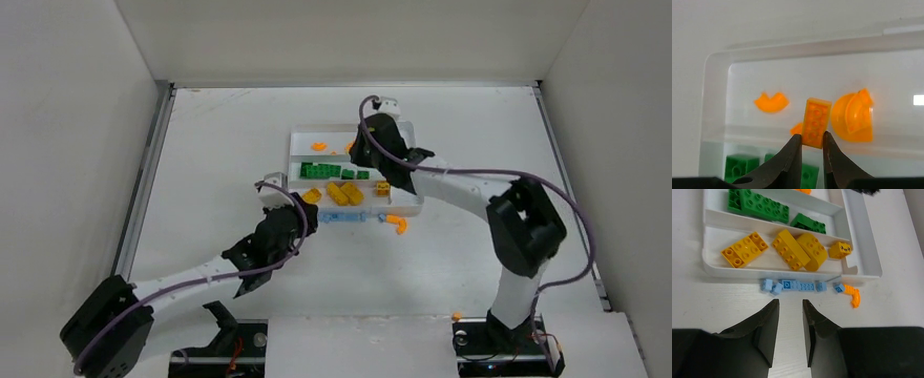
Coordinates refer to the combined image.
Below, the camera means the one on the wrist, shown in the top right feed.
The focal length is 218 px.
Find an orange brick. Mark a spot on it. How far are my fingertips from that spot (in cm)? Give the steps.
Where the fingertips would meet: pixel (813, 137), depth ≈ 14.9 cm
Orange brick: pixel (818, 120), depth ≈ 14.4 cm
Ahead = object depth − fingertip depth = 14.4 − 14.9 = -0.5 cm
Right of the fingertips ≈ 0.4 cm
Down from the fingertips ≈ -1.2 cm
Total distance = √(ahead² + right² + down²) = √((-0.5)² + 0.4² + (-1.2)²) = 1.4 cm
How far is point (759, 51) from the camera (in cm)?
23.2
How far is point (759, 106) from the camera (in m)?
0.253
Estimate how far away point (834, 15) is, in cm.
23.4
